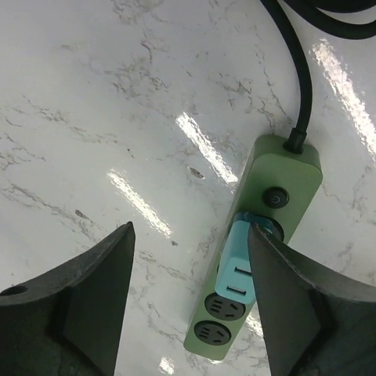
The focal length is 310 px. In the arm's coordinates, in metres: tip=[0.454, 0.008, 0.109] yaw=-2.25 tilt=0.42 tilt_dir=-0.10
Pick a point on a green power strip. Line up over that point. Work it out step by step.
Green power strip: at (290, 176)
Going straight down, the gripper lands at: (221, 154)
Offset right in the image ≈ 0.049 m
Offset up in the image ≈ 0.002 m
Image right, in the arm's axes = (cos(yaw), sin(yaw)) = (cos(-2.25), sin(-2.25)) = (-0.628, -0.778)
Image up, in the arm's axes = (-sin(yaw), cos(yaw)) = (0.778, -0.628)
Move = offset right * image right + offset up * image up = 0.049 * (-0.628, -0.778) + 0.002 * (0.778, -0.628) = (-0.029, -0.039) m
Target = tip + move = (0.454, 0.008) + (-0.029, -0.039) = (0.425, -0.031) m
Length of the move = sqrt((-0.029)^2 + (-0.039)^2) = 0.049 m
Lined up before moving (within 0.02 m)? 0.049 >= 0.02, so no
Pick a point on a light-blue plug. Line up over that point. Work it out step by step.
Light-blue plug: at (236, 262)
Going straight down, the gripper lands at: (221, 154)
Offset right in the image ≈ 0.022 m
Offset up in the image ≈ -0.036 m
Image right, in the arm's axes = (cos(yaw), sin(yaw)) = (cos(-2.25), sin(-2.25)) = (-0.628, -0.778)
Image up, in the arm's axes = (-sin(yaw), cos(yaw)) = (0.778, -0.628)
Move = offset right * image right + offset up * image up = 0.022 * (-0.628, -0.778) + (-0.036) * (0.778, -0.628) = (-0.042, 0.005) m
Target = tip + move = (0.454, 0.008) + (-0.042, 0.005) = (0.412, 0.013) m
Length of the move = sqrt((-0.042)^2 + 0.005^2) = 0.042 m
Lined up before moving (within 0.02 m)? 0.042 >= 0.02, so no
